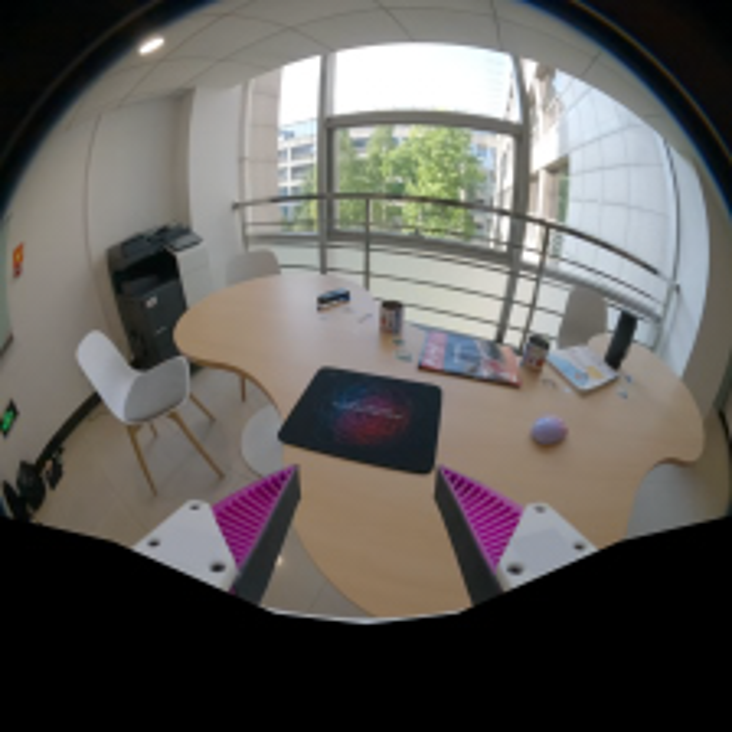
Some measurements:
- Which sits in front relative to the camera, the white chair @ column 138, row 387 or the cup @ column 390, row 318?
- Should be the cup.
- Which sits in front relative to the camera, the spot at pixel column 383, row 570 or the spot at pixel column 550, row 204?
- Should be the spot at pixel column 383, row 570.
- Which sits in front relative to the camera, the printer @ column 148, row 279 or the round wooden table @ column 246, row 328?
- Should be the round wooden table.
